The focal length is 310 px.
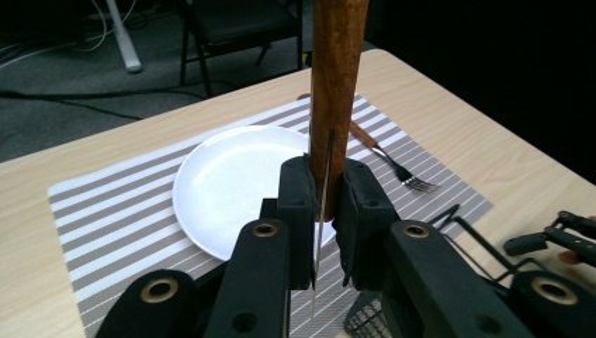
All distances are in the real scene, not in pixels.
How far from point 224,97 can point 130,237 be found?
0.26 metres

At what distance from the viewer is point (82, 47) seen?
5.556 ft

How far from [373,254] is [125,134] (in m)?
0.42

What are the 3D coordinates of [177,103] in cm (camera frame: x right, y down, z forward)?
(-56.6, -30.9, 143.1)

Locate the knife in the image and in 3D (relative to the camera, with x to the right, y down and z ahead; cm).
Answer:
[331, 120], at (0.9, -1.3, 8.3)

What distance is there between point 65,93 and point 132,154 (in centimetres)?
139.3

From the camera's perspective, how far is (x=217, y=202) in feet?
1.15

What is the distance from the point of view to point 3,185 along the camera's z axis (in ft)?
1.13

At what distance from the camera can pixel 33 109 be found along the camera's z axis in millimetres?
1330

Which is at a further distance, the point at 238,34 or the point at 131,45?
the point at 131,45

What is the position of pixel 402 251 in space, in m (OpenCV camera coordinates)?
(0.022, 0.018, 0.065)

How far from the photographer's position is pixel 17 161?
0.37 m

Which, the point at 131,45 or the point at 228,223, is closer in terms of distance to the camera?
the point at 228,223

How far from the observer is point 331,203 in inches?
3.90

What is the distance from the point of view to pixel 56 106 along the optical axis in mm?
1357

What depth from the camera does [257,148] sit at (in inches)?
16.07

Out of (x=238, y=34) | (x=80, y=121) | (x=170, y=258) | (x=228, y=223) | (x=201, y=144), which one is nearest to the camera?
(x=170, y=258)

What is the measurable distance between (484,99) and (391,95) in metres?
0.29
